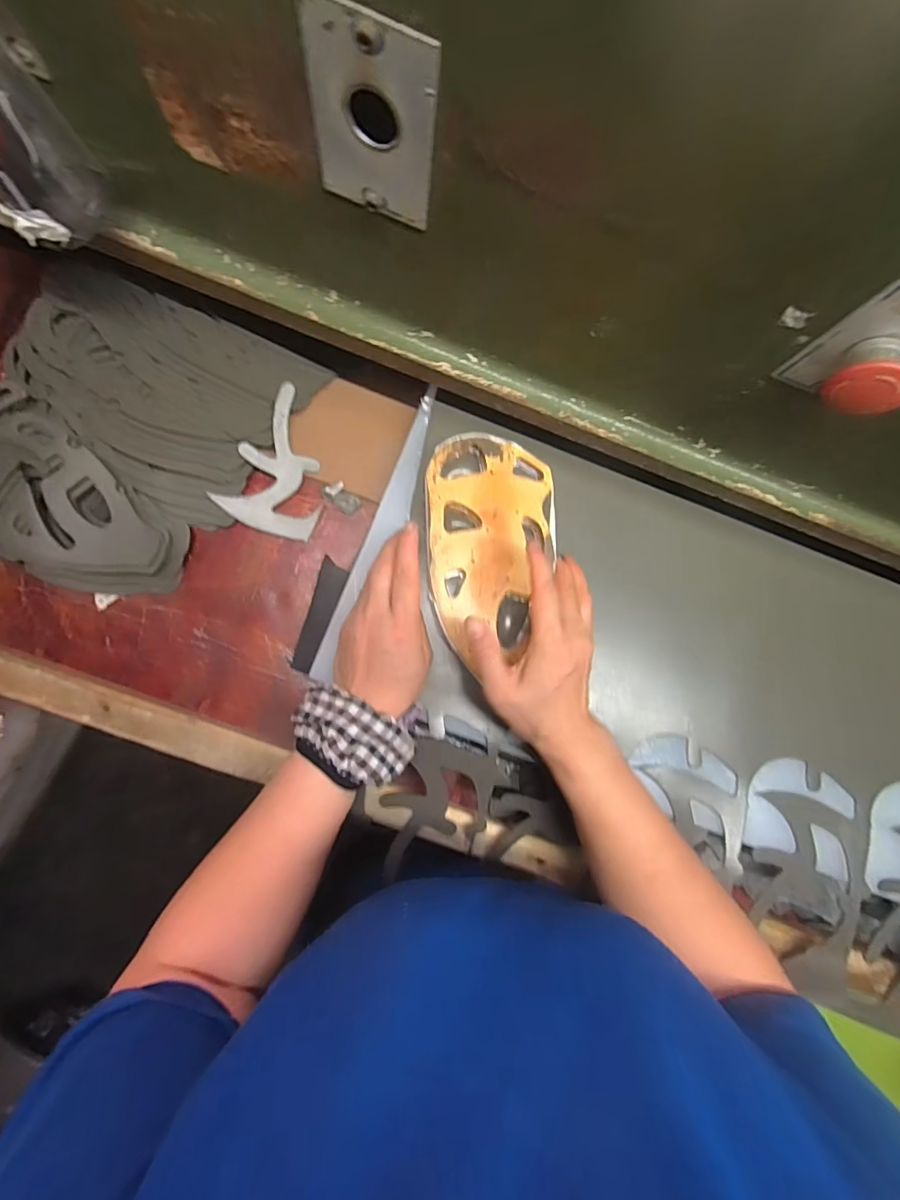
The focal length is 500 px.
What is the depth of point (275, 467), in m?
0.450
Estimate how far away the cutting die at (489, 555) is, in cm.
40.8
